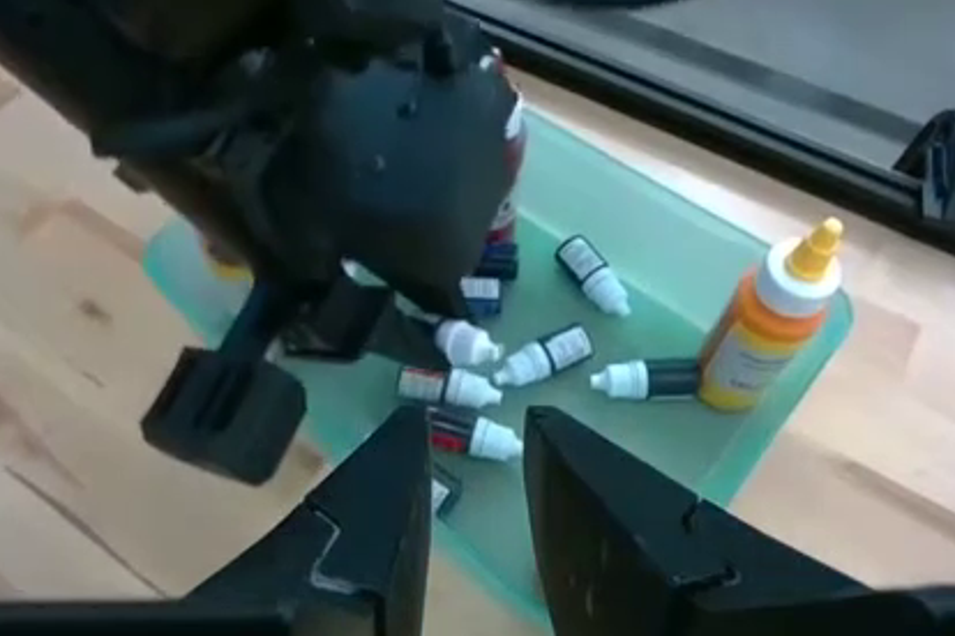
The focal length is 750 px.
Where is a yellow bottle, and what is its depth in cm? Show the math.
Location: (771, 321)
Edges: (738, 282), (806, 341)
Apparent size = sqrt((806 - 738)^2 + (341 - 282)^2) = 90 px
True size ≈ 3.5 cm
Depth = focal length * true size / apparent size = 750 * 3.5 / 90 = 29.2 cm
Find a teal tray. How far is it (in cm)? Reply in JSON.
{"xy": [679, 252], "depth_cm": 40.6}
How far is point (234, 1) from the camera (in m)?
0.153
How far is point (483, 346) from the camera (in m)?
0.322
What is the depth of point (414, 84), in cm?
21.0
